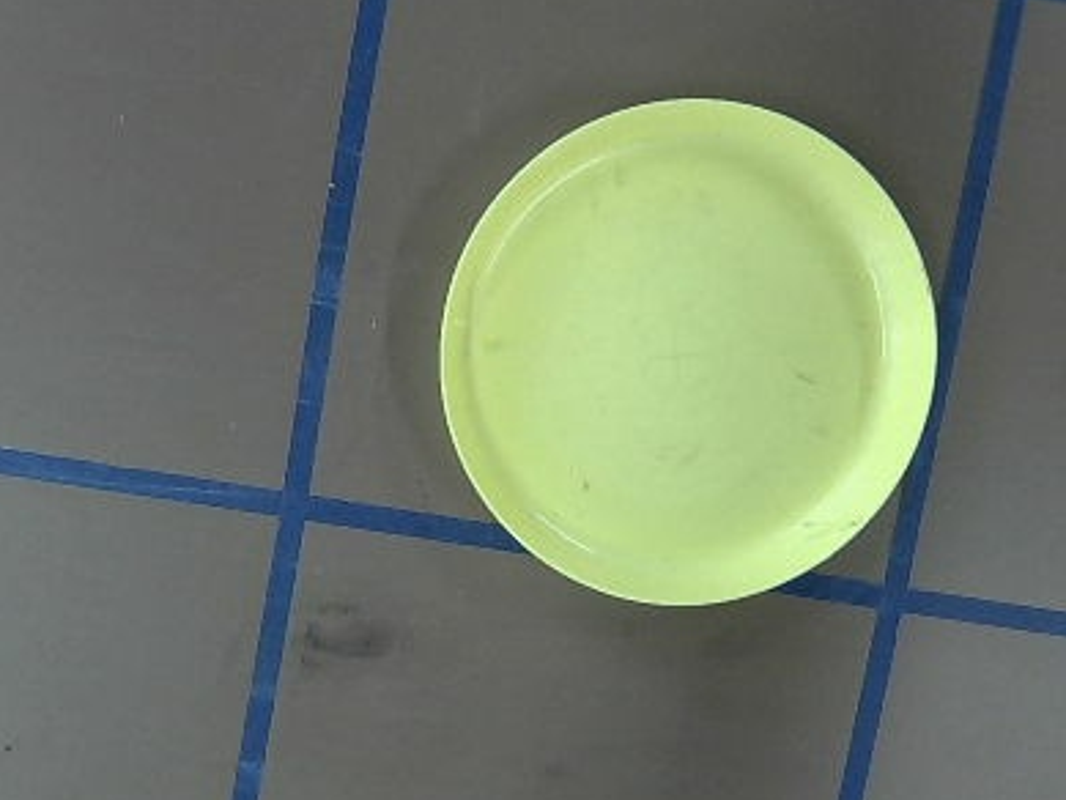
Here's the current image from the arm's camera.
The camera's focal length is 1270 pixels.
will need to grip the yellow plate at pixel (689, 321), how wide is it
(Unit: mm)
183
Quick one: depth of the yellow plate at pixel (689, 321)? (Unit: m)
0.47
